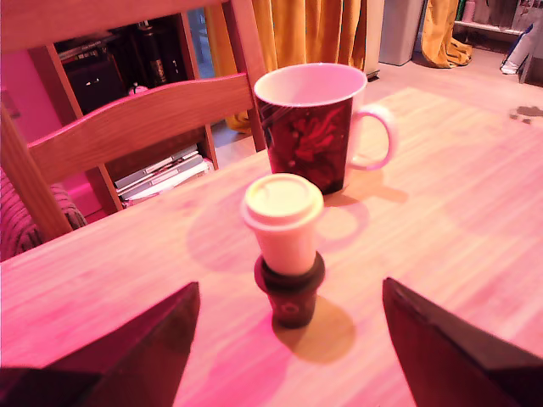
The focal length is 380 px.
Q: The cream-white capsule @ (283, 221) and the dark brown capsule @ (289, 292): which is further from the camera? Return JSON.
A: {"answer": "dark brown capsule"}
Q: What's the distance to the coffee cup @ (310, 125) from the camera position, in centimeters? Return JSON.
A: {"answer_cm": 25.9}
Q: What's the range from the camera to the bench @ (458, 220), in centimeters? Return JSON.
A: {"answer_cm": 26.7}
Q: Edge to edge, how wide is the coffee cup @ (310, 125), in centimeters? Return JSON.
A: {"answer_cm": 8.9}
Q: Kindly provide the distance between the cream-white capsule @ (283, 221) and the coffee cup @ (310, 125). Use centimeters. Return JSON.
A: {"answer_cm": 12.1}
